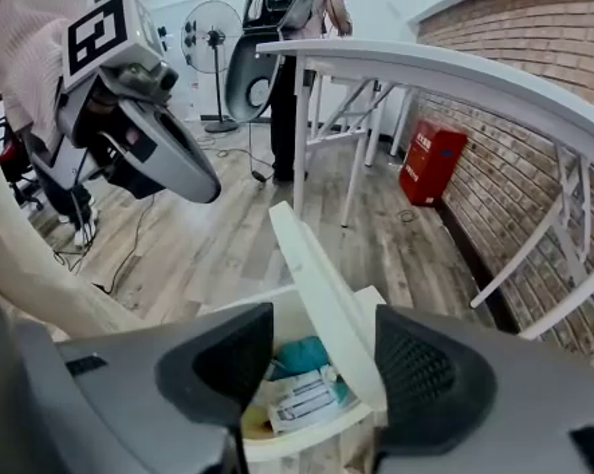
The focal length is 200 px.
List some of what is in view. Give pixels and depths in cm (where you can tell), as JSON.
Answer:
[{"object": "paper packet", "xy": [303, 394], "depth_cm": 43.3}, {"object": "red box", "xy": [435, 160], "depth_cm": 96.7}, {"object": "tilted lid", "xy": [314, 271]}]

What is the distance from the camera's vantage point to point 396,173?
5.067ft

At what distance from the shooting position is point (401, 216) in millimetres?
1114

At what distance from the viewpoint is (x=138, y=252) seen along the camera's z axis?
34.38 inches

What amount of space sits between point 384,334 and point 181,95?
12.809 feet

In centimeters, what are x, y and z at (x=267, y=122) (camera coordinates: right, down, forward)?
(-43.3, -153.0, 244.5)

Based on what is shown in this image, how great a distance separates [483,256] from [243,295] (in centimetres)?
109.0

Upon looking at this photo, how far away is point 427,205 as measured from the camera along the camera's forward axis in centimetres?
118.2

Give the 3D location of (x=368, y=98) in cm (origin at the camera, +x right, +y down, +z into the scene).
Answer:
(24.8, -49.8, 58.7)

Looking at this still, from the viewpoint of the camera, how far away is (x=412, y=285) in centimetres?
77.7

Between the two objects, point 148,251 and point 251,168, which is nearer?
point 148,251

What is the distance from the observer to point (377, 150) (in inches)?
75.63

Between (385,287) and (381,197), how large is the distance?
708mm

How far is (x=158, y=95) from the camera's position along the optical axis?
146mm

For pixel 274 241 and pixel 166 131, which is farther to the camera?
pixel 274 241

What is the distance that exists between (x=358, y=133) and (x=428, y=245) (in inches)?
28.05

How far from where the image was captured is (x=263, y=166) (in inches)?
60.05

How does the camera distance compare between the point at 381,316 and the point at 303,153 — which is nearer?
the point at 381,316
